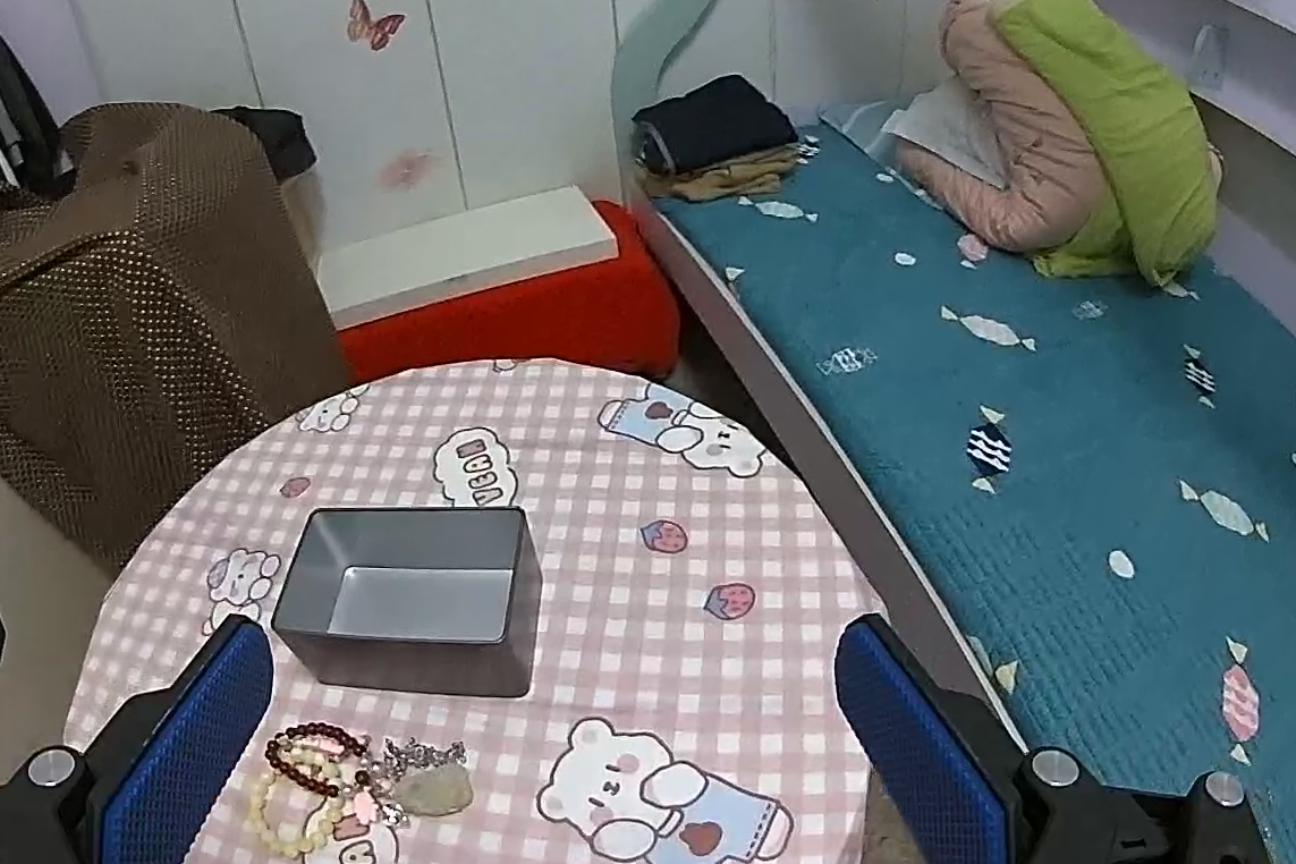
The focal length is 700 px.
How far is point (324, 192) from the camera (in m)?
1.468
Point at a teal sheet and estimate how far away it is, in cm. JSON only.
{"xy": [1093, 451], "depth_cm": 76.5}
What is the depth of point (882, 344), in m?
0.988
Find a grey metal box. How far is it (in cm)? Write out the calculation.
Position in the image: (425, 600)
Opposite edges: (401, 691), (410, 507)
Apparent size = √((410 - 401)² + (691 - 507)²) = 184 px
Actual size ≈ 11.4 cm
Distance = focal length × actual size / apparent size = 700 × 11.4 / 184 = 43.4 cm
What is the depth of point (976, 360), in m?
0.932
